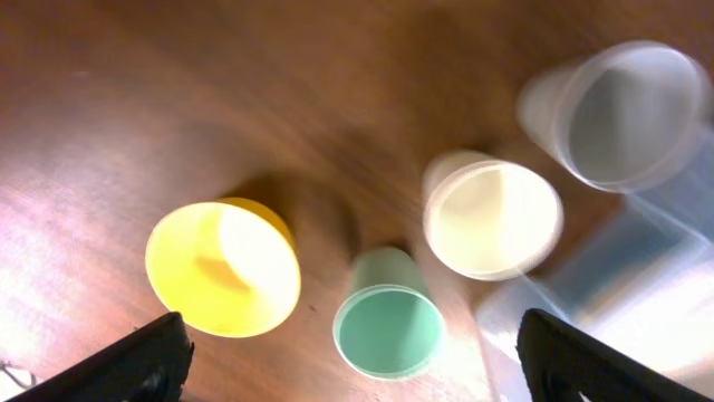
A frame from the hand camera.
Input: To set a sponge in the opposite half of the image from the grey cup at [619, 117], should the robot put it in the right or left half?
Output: left
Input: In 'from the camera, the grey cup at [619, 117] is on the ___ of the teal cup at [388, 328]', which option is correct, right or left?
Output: right
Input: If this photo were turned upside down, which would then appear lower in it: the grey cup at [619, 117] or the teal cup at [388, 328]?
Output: the grey cup
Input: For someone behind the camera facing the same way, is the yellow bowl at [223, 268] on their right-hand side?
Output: no
